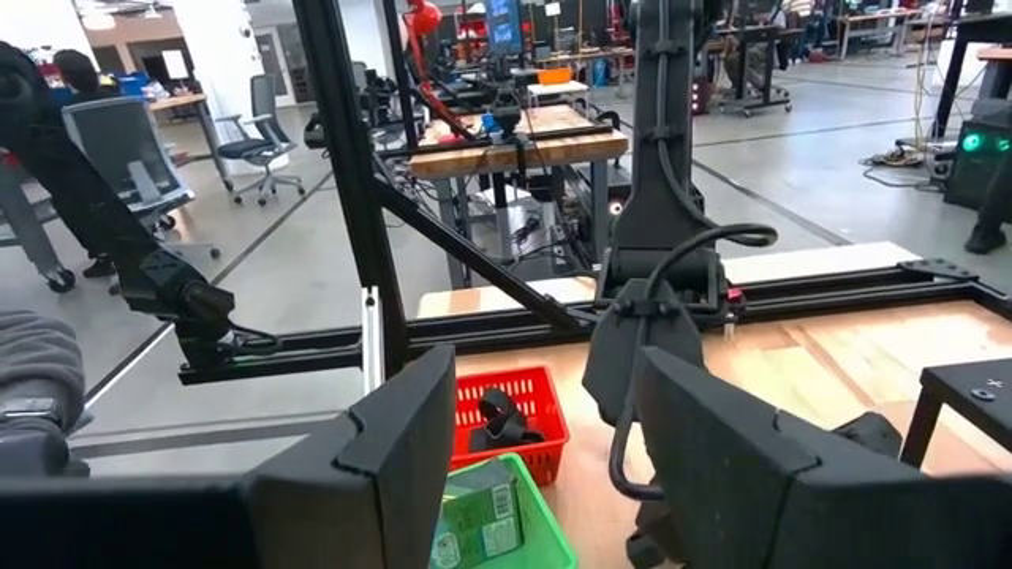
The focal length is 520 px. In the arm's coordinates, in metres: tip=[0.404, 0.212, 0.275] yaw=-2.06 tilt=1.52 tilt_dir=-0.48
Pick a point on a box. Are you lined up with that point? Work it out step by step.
Box: at (479, 531)
Going straight down, the gripper lands: below the image
Gap right in the image ~ -0.065 m
Gap up in the image ~ 0.184 m
Image right, in the arm's axes = (cos(yaw), sin(yaw)) = (cos(-2.06), sin(-2.06)) = (-0.470, -0.883)
Image up, in the arm's axes = (-sin(yaw), cos(yaw)) = (0.883, -0.470)
Move = gap right * image right + gap up * image up = -0.065 * (-0.470, -0.883) + 0.184 * (0.883, -0.470) = (0.193, -0.029) m
New position = tip + move = (0.404, 0.212) + (0.193, -0.029) = (0.597, 0.183) m
Distance to move = sqrt(0.193**2 + (-0.029)**2) = 0.195 m
Lined up (within 0.02 m)? 0.195 >= 0.02, so no
